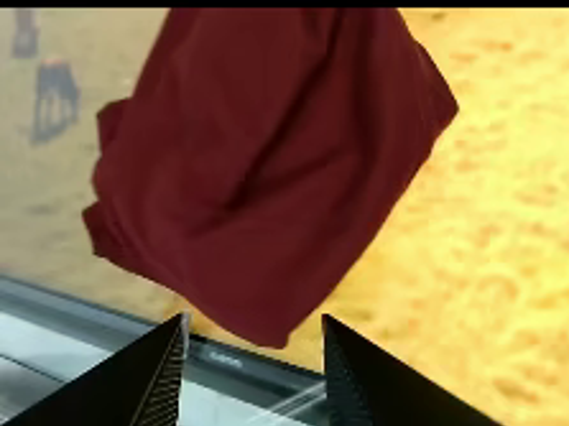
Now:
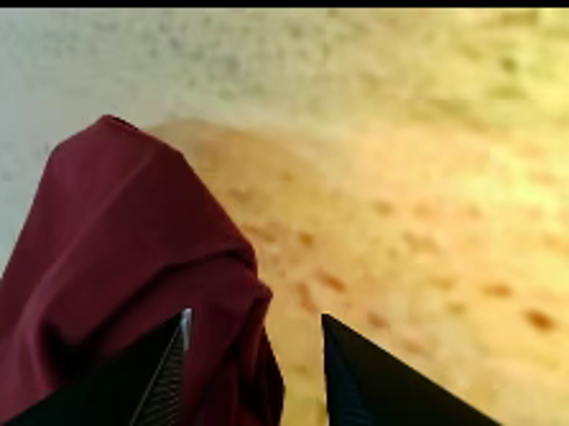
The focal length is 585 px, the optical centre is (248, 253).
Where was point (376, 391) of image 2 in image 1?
on the gripper
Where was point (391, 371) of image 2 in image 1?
on the gripper
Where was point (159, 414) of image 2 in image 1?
on the gripper
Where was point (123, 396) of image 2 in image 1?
on the gripper
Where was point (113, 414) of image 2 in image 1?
on the gripper
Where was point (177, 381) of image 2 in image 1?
on the gripper
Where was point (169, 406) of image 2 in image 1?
on the gripper
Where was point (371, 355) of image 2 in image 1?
on the gripper
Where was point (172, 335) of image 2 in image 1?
on the gripper
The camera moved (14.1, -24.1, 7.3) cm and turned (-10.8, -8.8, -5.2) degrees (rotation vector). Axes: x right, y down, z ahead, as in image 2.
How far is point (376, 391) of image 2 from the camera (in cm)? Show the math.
Match in image 1: it moves with the camera, so can't triangulate
Depth ≈ 14.5 cm
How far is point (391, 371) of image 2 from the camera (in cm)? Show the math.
Match in image 1: it moves with the camera, so can't triangulate
Depth ≈ 15.5 cm
